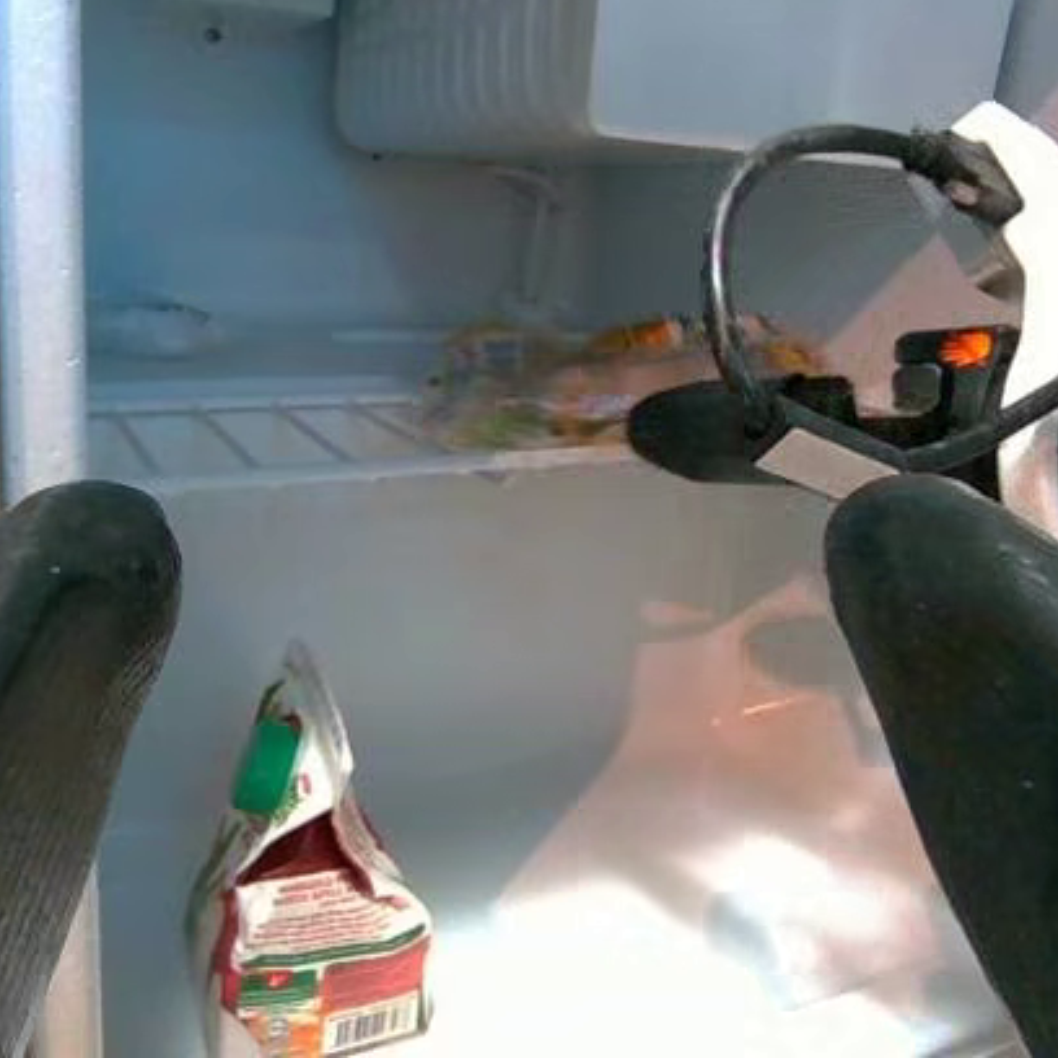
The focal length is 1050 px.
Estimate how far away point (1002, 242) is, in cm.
25.9
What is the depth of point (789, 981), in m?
0.36
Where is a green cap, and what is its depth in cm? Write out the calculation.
Location: (270, 753)
Edge pixels: (255, 815), (278, 722)
Size in the image = sqrt((278 - 255)^2 + (815 - 722)^2) = 96 px
True size ≈ 3.0 cm
Distance from the camera = focal length * true size / size in the image = 1050 * 3.0 / 96 = 32.8 cm
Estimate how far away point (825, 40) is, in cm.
35.5
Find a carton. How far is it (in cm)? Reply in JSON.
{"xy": [304, 921], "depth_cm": 32.4}
